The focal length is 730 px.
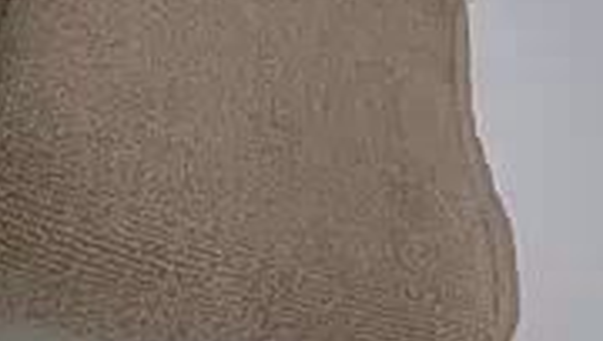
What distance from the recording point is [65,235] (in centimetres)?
17.9

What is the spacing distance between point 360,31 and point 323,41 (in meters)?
0.019

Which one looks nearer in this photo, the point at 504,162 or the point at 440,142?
the point at 440,142

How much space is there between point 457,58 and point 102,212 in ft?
0.539

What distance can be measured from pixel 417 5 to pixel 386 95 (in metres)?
0.050

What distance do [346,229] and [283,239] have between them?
24mm

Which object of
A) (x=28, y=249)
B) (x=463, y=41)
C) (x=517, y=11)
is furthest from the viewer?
(x=517, y=11)

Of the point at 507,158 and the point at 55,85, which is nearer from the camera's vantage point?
the point at 55,85

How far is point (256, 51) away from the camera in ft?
0.790

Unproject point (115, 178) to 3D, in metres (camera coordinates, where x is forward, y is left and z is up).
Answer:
(0.190, 0.050, -0.002)

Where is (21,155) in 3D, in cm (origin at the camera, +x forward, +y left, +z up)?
(17.6, 7.0, 0.4)

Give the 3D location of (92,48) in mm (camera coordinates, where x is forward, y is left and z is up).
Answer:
(200, 60, 35)

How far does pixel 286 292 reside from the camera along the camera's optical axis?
20.9cm

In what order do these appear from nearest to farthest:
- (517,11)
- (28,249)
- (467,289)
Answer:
1. (28,249)
2. (467,289)
3. (517,11)

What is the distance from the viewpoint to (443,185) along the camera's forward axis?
10.09 inches

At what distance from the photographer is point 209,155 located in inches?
8.36

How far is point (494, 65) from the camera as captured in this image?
364 mm

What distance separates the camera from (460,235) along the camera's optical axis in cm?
24.8

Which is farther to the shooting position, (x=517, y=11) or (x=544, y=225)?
(x=517, y=11)

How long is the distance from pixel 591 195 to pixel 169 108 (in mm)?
222

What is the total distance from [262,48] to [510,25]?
0.629ft

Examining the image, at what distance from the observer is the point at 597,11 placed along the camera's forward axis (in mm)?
437

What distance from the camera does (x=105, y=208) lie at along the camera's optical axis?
18.6 centimetres
